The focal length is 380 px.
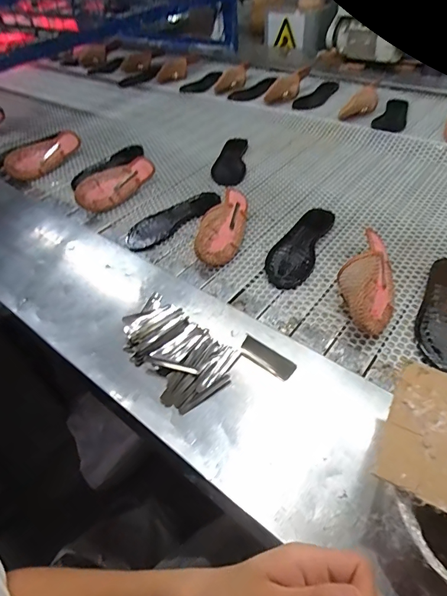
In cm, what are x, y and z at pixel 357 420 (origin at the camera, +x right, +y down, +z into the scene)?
(17.7, 16.2, 49.7)

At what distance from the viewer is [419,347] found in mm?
590

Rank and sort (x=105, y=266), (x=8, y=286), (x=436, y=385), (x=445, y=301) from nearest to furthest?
(x=436, y=385)
(x=445, y=301)
(x=105, y=266)
(x=8, y=286)

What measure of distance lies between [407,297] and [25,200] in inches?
37.66

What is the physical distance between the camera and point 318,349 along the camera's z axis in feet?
1.998

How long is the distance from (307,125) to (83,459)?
1.207m

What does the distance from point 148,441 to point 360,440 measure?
788mm

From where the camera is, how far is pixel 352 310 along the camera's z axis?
0.595 m

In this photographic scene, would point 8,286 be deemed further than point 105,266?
Yes

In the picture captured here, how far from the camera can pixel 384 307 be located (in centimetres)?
61.4

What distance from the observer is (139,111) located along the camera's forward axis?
1298 mm

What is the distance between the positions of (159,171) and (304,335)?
0.632 metres

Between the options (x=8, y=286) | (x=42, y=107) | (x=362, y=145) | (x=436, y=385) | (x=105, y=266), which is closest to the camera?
(x=436, y=385)

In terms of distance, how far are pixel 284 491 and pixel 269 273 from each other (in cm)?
39.4

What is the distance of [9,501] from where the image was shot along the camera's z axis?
1.017 m

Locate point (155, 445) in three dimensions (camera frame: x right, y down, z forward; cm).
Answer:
(-20.3, 43.8, 111.6)

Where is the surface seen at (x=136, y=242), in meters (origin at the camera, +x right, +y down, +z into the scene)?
(-0.191, -0.121, 0.823)

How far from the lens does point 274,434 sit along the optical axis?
49.7 cm

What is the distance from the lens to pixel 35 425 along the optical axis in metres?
1.052

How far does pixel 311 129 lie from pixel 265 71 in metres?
0.479

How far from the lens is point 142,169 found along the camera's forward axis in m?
0.978

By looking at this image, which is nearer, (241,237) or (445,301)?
(445,301)

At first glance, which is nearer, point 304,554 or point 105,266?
point 304,554
